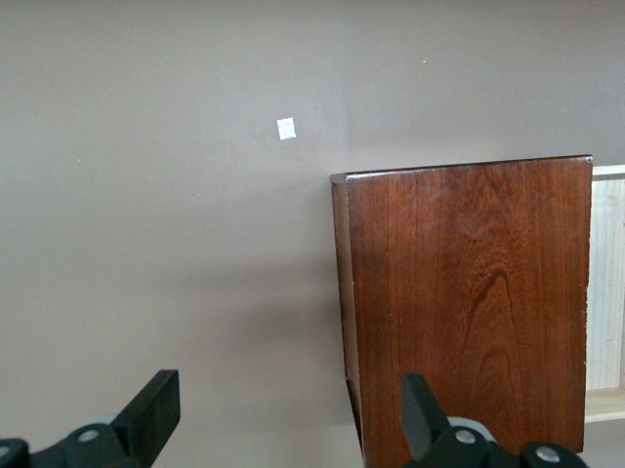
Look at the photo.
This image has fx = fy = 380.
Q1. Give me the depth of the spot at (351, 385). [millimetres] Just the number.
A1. 537

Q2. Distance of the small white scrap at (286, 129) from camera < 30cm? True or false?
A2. false

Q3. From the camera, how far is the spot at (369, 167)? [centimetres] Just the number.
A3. 58.1

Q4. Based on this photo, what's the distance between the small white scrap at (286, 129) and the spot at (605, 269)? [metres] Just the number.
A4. 0.482

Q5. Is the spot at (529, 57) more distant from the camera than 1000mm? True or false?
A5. false

